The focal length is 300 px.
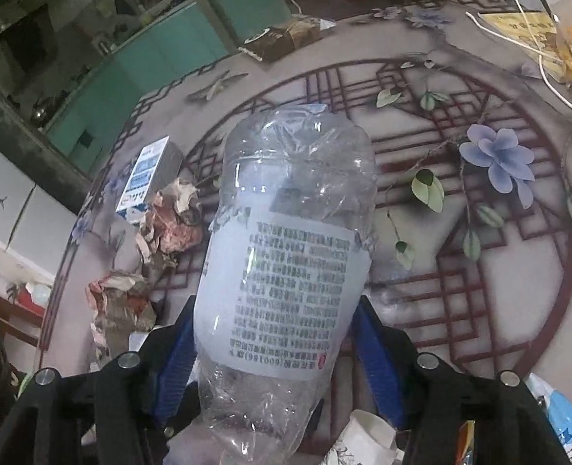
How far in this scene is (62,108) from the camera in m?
1.561

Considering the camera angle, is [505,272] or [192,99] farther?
[192,99]

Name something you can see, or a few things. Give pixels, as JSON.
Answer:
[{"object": "crushed clear plastic bottle", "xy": [286, 271]}]

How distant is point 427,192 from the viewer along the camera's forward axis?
21.8 cm

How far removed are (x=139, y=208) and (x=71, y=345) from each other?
0.200m

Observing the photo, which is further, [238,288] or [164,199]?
[164,199]

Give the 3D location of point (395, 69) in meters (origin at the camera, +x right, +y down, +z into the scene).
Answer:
(0.137, -0.200, 0.315)

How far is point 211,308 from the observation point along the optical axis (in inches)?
3.61

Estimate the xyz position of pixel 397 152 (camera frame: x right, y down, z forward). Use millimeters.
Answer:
(99, -70, 248)

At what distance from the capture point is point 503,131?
0.213 m

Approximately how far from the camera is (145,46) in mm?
2047

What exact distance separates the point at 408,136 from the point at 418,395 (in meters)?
0.243

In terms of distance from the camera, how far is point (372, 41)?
1.214ft

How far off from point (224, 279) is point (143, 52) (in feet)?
9.338

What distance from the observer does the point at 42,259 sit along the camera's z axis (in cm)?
131.3

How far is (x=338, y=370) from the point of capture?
178 mm

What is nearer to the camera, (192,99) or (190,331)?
(190,331)

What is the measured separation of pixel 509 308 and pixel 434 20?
45.4cm
